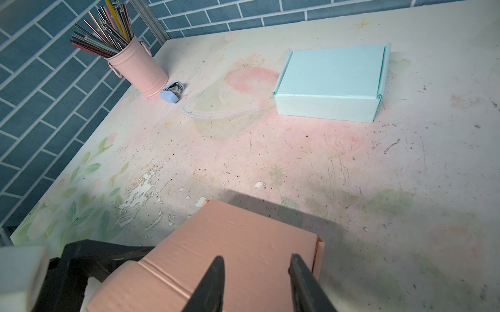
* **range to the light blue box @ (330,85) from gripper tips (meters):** 0.259
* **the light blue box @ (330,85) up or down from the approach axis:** up
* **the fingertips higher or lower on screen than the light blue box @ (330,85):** lower
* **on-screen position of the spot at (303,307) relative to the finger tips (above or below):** below
